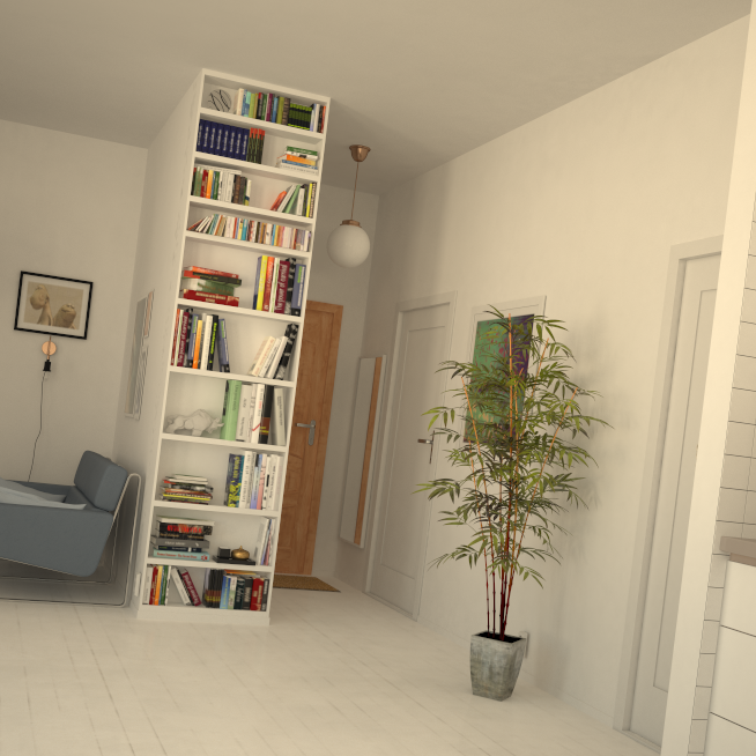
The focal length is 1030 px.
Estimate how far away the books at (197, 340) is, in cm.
551.3
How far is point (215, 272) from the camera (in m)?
5.527
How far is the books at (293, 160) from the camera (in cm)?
565.9
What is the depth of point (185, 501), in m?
5.518
